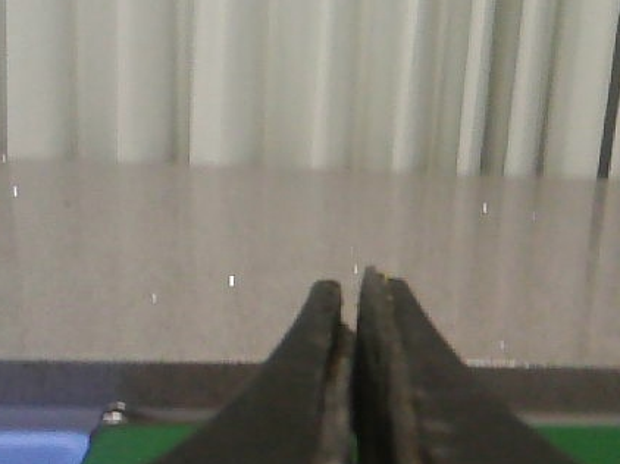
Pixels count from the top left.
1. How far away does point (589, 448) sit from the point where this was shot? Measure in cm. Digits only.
49.4
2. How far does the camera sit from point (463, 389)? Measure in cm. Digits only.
8.4
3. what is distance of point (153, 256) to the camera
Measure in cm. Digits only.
77.1
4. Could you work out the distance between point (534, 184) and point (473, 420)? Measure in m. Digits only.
1.114
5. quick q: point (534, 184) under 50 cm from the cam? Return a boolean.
false
